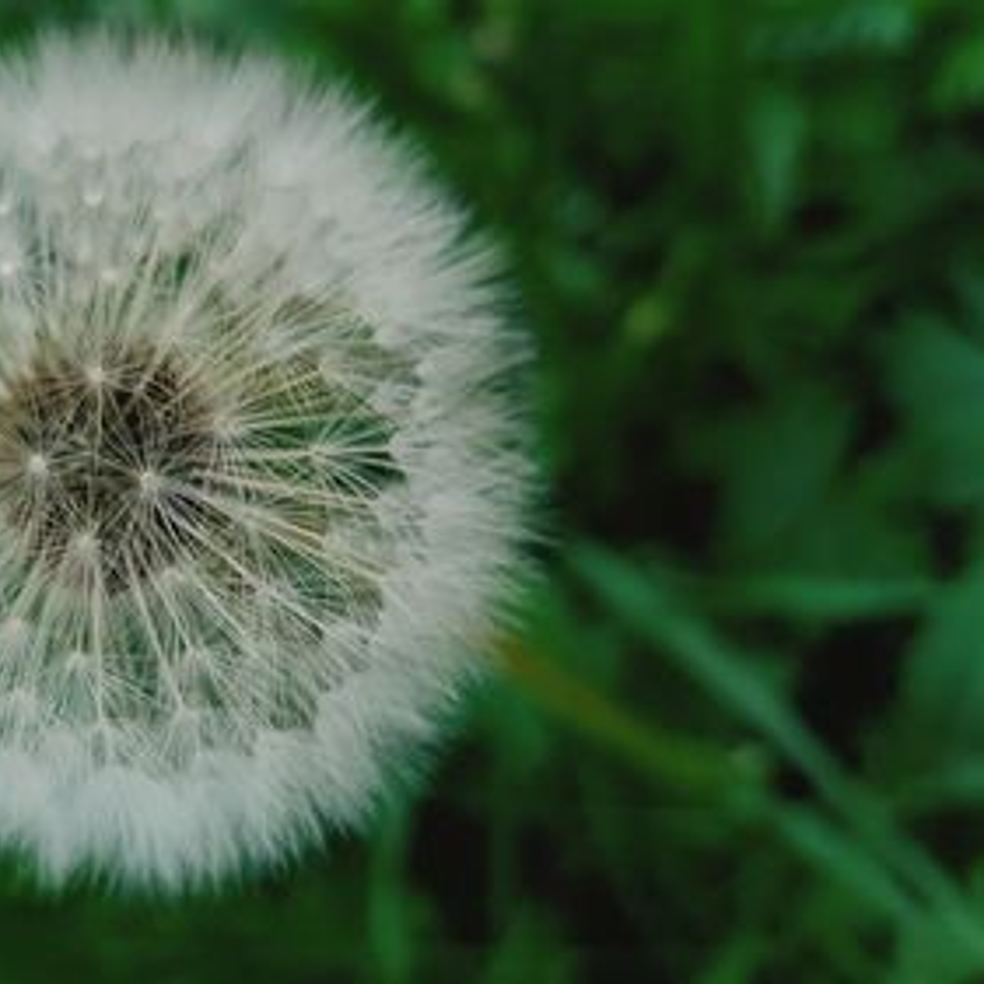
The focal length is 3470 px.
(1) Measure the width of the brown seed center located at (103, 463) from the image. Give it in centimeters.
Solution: 1.2
